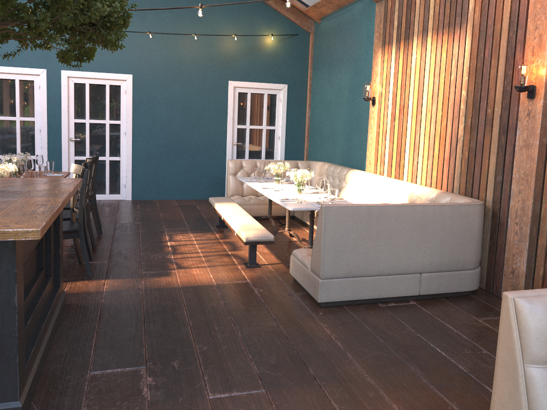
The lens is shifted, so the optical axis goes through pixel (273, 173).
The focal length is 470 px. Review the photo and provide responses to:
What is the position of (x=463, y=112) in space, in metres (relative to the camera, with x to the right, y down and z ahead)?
(1.93, -0.61, 4.79)

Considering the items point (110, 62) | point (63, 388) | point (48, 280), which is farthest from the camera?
point (110, 62)

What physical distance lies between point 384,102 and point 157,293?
3.90 metres

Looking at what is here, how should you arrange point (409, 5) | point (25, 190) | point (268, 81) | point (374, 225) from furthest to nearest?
point (268, 81)
point (409, 5)
point (374, 225)
point (25, 190)

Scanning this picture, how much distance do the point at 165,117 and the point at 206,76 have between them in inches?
41.7

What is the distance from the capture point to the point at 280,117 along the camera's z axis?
908 cm

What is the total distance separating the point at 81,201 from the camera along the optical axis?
4.32 meters

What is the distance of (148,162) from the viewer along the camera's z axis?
847 centimetres

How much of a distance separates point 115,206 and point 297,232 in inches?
126

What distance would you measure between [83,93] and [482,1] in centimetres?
634

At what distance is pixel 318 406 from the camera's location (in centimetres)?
255

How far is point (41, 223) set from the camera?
7.27ft

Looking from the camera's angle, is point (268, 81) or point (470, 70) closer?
point (470, 70)

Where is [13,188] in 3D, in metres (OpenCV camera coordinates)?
(-1.75, 0.10, 3.18)

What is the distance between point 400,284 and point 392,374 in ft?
4.08

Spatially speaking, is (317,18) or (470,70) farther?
(317,18)

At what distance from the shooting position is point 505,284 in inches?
167

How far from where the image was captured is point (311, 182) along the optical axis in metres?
7.93

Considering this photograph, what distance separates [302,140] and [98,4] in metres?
6.56

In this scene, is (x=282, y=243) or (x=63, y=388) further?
(x=282, y=243)

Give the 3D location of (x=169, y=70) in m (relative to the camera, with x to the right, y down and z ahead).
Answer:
(-1.85, -1.82, 8.37)

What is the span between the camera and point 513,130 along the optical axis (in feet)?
13.6

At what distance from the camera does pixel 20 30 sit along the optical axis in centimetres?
320
